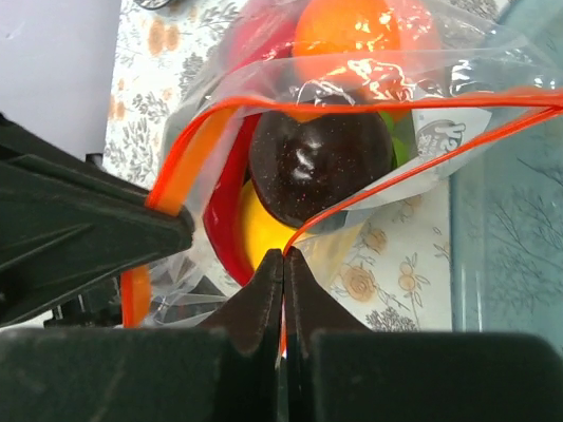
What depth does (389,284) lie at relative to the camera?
0.997ft

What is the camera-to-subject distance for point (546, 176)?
8.82 inches

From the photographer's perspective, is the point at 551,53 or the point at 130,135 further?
the point at 130,135

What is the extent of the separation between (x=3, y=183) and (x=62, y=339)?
125 millimetres

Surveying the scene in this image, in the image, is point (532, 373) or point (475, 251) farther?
point (475, 251)

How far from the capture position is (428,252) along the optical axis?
280 millimetres

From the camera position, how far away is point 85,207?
14.6 cm

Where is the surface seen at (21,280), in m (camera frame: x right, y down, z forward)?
(-0.100, 0.027, 0.160)

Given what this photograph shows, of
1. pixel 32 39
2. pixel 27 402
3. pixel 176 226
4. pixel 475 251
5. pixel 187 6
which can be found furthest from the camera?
pixel 32 39

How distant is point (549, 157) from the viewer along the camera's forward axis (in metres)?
0.22

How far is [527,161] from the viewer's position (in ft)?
0.76

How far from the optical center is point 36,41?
0.58 metres

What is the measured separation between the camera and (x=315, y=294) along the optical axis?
3.95 inches

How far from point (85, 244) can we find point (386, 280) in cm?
21.6

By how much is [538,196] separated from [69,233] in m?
0.23

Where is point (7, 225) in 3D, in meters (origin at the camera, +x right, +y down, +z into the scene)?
(-0.096, 0.005, 0.146)

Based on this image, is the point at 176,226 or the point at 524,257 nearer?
the point at 176,226

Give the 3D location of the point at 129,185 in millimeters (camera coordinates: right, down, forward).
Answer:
(-59, -10, 161)

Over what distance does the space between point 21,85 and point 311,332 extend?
0.67 meters

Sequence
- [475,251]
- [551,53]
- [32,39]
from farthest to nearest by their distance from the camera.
[32,39], [475,251], [551,53]

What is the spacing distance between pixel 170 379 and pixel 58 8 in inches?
27.13

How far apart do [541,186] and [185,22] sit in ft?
1.33

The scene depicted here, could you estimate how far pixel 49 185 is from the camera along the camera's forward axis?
0.463 feet
